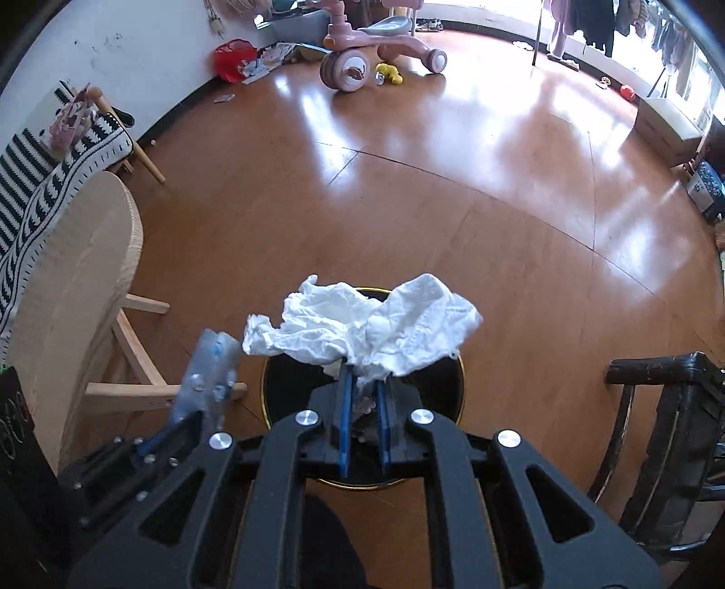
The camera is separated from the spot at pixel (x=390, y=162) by 0.80 metres.
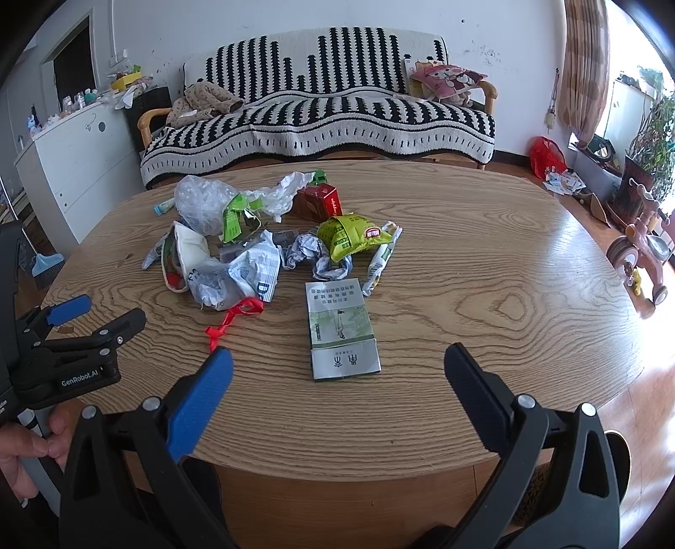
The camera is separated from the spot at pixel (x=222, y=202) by 0.30 metres.
